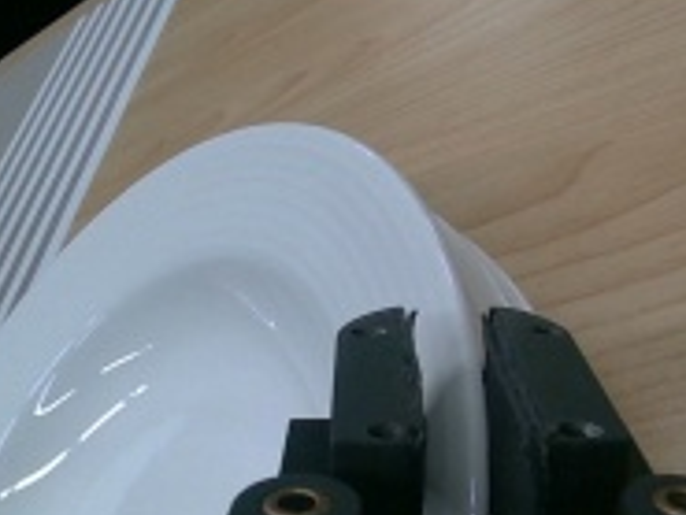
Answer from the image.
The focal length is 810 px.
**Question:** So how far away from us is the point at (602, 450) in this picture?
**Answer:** ~72 mm

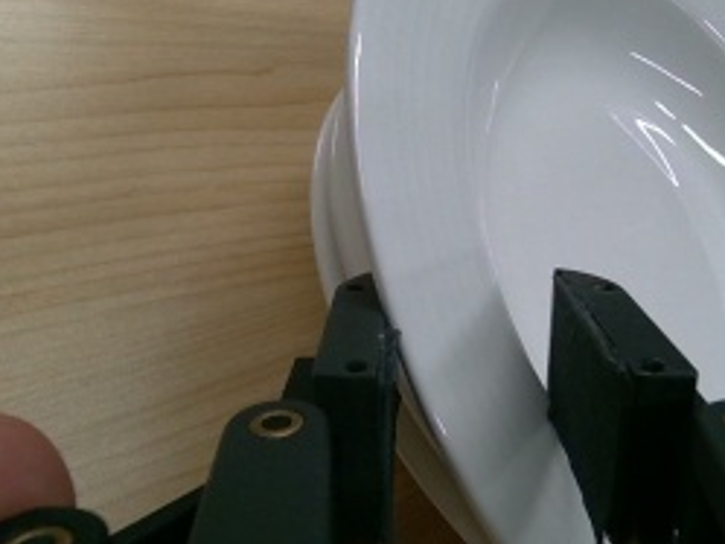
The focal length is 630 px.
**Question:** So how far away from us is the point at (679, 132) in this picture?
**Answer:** ~191 mm

